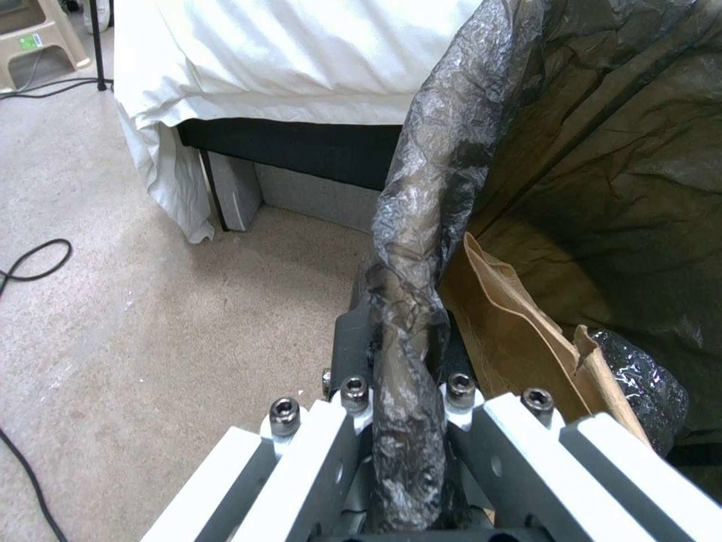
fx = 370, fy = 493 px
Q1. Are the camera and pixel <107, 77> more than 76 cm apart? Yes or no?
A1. Yes.

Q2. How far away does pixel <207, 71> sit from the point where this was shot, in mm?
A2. Looks like 582 mm.

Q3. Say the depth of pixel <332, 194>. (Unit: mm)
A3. Roughly 867 mm.

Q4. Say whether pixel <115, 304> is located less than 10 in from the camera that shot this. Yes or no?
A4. No.

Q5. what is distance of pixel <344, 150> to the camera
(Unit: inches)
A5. 24.7 in from the camera.

